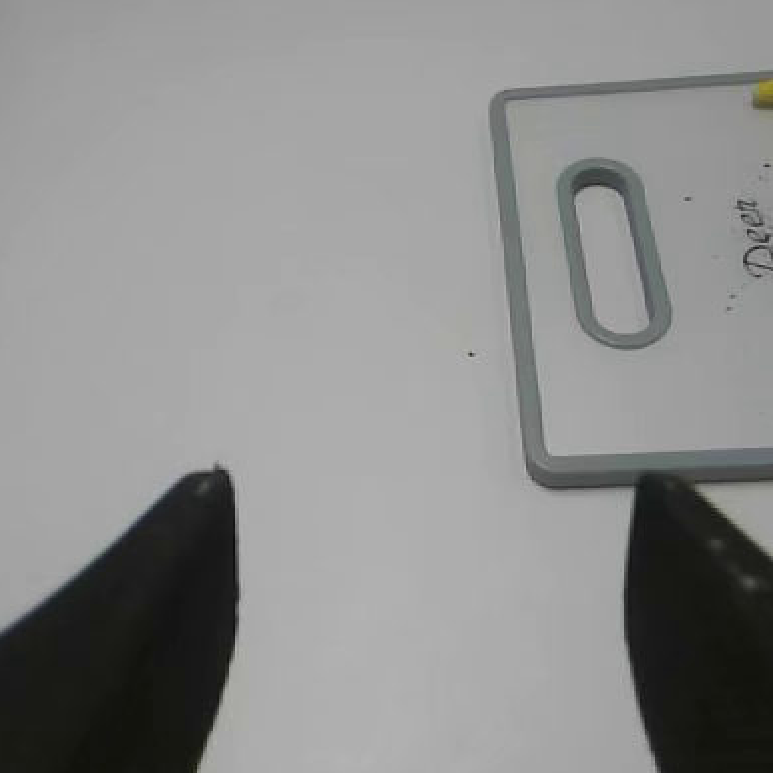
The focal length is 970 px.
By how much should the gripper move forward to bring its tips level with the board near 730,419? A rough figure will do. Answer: 24 cm
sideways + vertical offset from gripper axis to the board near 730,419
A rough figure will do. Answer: 12 cm to the right, 11 cm down
